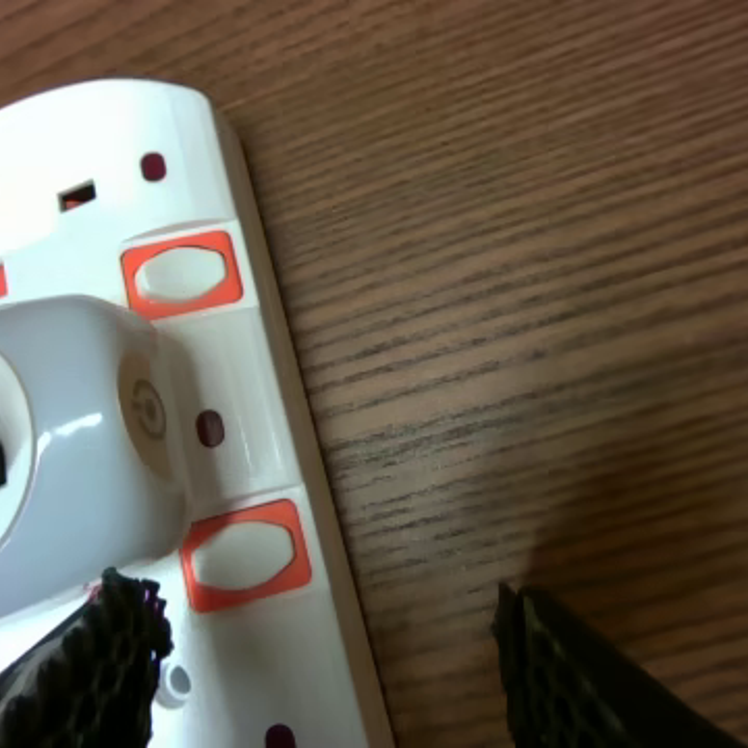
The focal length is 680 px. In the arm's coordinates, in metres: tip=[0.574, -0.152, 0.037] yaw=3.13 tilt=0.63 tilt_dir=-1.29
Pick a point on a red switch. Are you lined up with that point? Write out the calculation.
Red switch: pixel (239, 555)
Going straight down, the gripper lands at: (387, 580)
Error right in the image ≈ -0.022 m
Error up in the image ≈ 0.007 m
Image right, in the arm's axes = (cos(yaw), sin(yaw)) = (cos(3.13), sin(3.13)) = (-1.000, 0.012)
Image up, in the arm's axes = (-sin(yaw), cos(yaw)) = (-0.012, -1.000)
Move = error right × image right + error up × image up = -0.022 × (-1.000, 0.012) + 0.007 × (-0.012, -1.000) = (0.022, -0.007) m
New position = tip + move = (0.574, -0.152) + (0.022, -0.007) = (0.596, -0.159) m
Distance to move = √(0.022² + (-0.007)²) = 0.023 m
Lined up (within 0.02 m)? 0.023 ≥ 0.02, so no
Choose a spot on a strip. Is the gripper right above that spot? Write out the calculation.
Strip: pixel (306, 686)
Going straight down, the gripper lands at: (387, 580)
Error right in the image ≈ -0.010 m
Error up in the image ≈ -0.015 m
Image right, in the arm's axes = (cos(yaw), sin(yaw)) = (cos(3.13), sin(3.13)) = (-1.000, 0.012)
Image up, in the arm's axes = (-sin(yaw), cos(yaw)) = (-0.012, -1.000)
Move = error right × image right + error up × image up = -0.010 × (-1.000, 0.012) + (-0.015) × (-0.012, -1.000) = (0.010, 0.015) m
New position = tip + move = (0.574, -0.152) + (0.010, 0.015) = (0.584, -0.137) m
Distance to move = √(0.010² + 0.015²) = 0.018 m
Lined up (within 0.02 m)? 0.018 < 0.02, so yes
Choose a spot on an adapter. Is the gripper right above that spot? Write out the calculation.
Adapter: pixel (75, 447)
Going straight down, the gripper lands at: (387, 580)
Error right in the image ≈ -0.034 m
Error up in the image ≈ 0.024 m
Image right, in the arm's axes = (cos(yaw), sin(yaw)) = (cos(3.13), sin(3.13)) = (-1.000, 0.012)
Image up, in the arm's axes = (-sin(yaw), cos(yaw)) = (-0.012, -1.000)
Move = error right × image right + error up × image up = -0.034 × (-1.000, 0.012) + 0.024 × (-0.012, -1.000) = (0.034, -0.024) m
New position = tip + move = (0.574, -0.152) + (0.034, -0.024) = (0.608, -0.176) m
Distance to move = √(0.034² + (-0.024)²) = 0.042 m
Lined up (within 0.02 m)? 0.042 ≥ 0.02, so no
